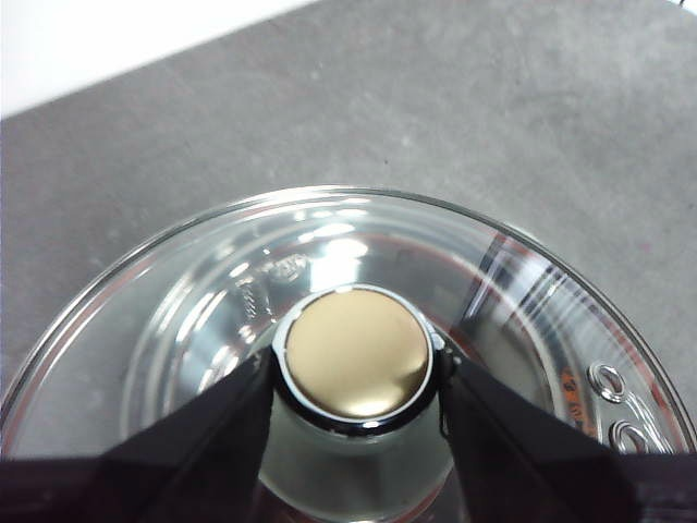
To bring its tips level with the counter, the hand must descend 0.259 meters.
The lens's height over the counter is 0.385 meters.
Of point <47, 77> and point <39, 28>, point <39, 28> is higher.
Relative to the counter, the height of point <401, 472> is 0.247 meters.
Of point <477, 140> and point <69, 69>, point <69, 69> is higher.
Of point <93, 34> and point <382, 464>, point <93, 34> is lower.
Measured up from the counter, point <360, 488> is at 0.246 meters.
